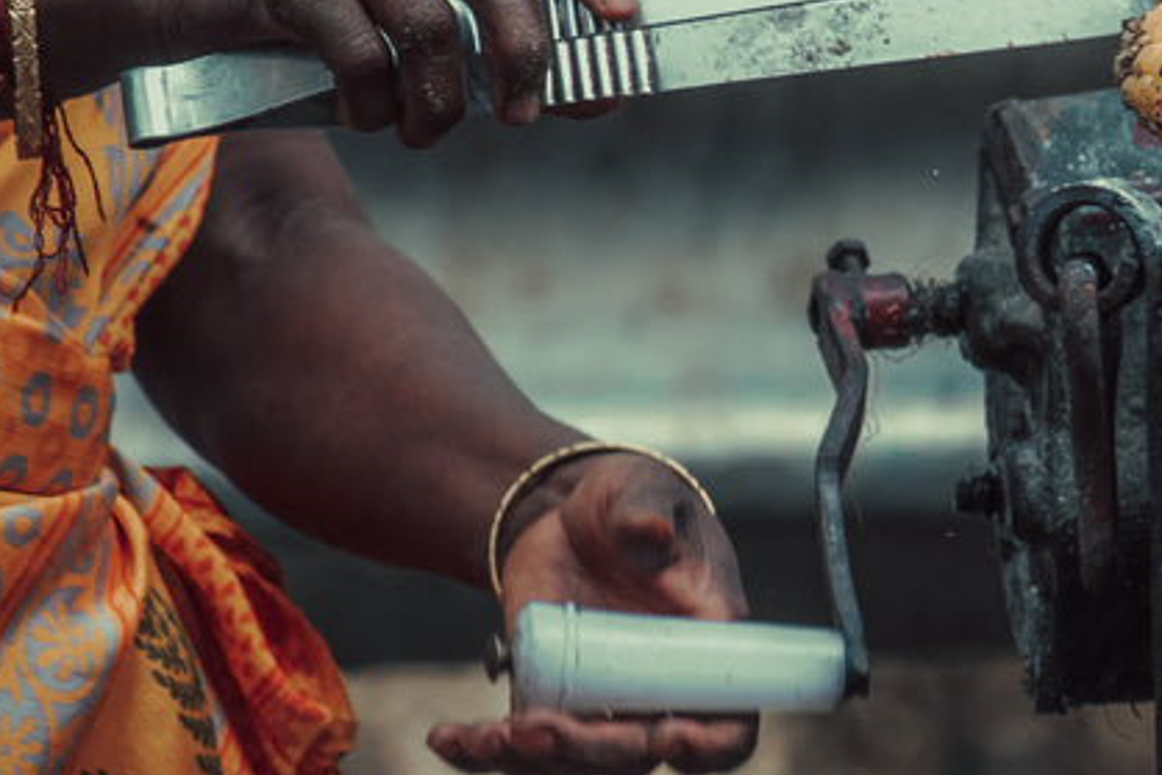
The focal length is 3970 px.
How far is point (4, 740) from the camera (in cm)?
134.9
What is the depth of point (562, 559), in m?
1.41
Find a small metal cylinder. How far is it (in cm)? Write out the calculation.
Position in the image: (668, 665)
Edges: (498, 656), (843, 673)
Apparent size = √((843 − 498)² + (673 − 656)²) = 345 px
Physical size ≈ 10.0 cm
Depth = focal length × physical size / apparent size = 3970 × 10.0 / 345 = 115.1 cm
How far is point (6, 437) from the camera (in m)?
1.37
